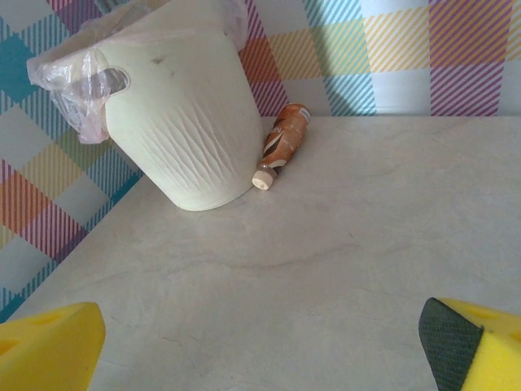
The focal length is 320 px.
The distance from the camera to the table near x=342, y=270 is 38 cm.
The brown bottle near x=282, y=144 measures 5 cm across.
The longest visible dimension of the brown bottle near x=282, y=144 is 17 cm.
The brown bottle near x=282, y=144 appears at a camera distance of 53 cm.
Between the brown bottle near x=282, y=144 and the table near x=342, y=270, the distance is 24 cm.
